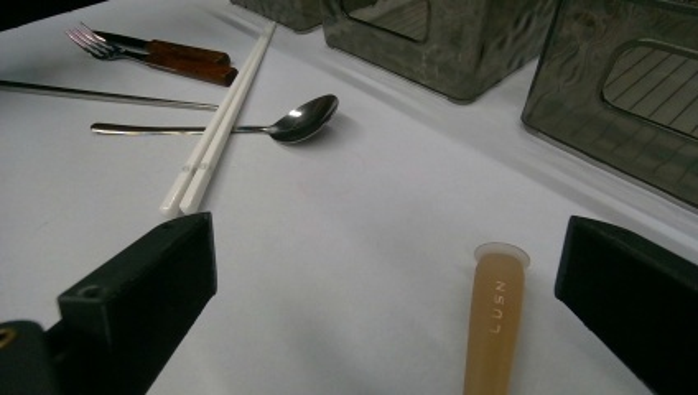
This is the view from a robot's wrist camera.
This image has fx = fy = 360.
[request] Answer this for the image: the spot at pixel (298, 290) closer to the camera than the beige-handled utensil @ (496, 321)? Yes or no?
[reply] No
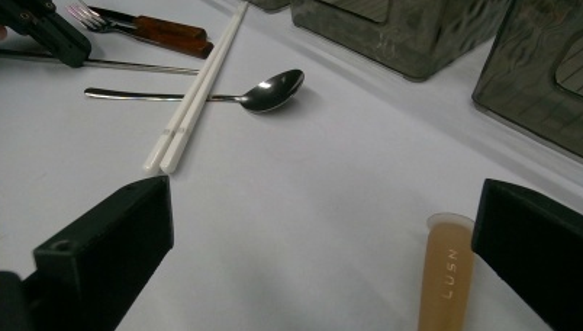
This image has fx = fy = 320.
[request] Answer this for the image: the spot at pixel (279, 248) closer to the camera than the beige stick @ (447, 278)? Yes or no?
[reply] No
